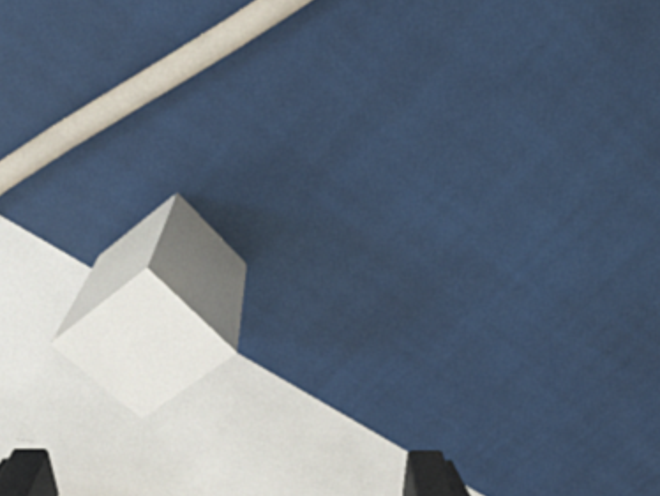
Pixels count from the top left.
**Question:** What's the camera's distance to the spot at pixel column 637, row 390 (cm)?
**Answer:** ~21.3 centimetres

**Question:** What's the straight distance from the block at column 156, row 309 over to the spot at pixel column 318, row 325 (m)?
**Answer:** ~0.067 metres

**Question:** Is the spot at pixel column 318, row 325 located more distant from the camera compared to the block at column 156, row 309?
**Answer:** yep

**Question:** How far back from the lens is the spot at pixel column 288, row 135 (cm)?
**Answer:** ~16.7 centimetres

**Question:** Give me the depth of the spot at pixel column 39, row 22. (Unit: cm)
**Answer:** ~15.0 centimetres

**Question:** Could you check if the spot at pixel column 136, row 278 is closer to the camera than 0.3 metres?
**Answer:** yep

